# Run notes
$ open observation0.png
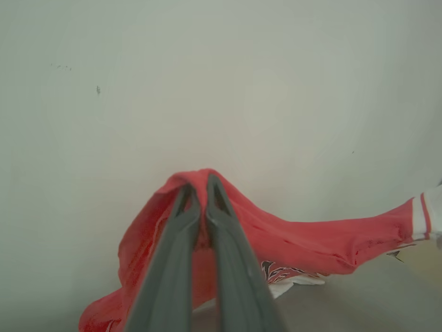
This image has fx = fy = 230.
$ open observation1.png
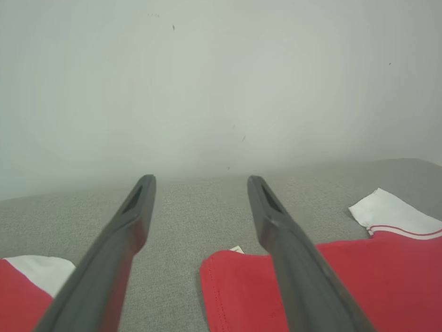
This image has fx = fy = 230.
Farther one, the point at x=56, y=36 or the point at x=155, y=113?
the point at x=155, y=113
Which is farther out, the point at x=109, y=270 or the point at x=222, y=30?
the point at x=222, y=30
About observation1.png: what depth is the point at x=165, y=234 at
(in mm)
approx. 314 mm
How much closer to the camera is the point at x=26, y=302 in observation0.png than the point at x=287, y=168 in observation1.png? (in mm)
428 mm
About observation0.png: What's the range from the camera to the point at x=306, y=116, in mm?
approx. 448 mm
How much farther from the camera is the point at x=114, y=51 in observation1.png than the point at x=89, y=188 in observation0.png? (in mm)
126 mm
